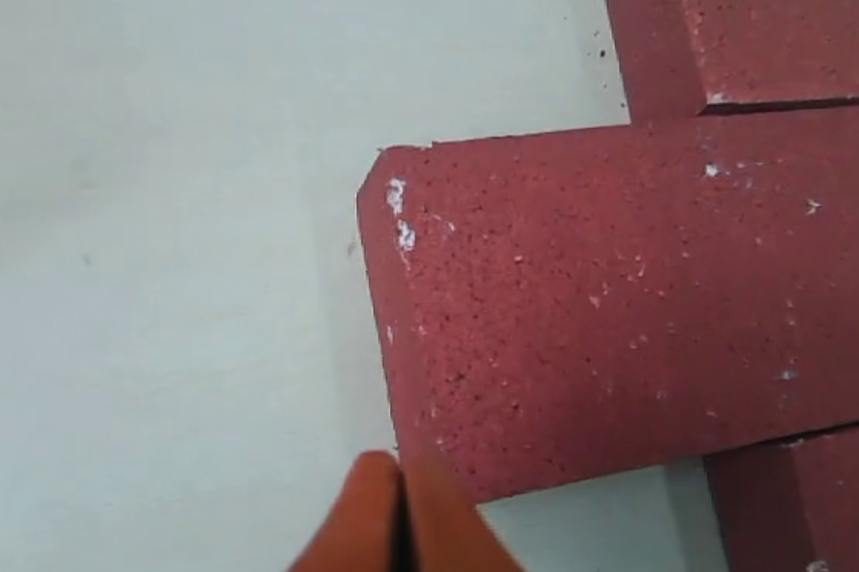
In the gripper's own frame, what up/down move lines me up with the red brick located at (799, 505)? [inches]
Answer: down by 3.3 in
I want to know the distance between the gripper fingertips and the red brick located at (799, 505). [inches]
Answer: 8.0 in
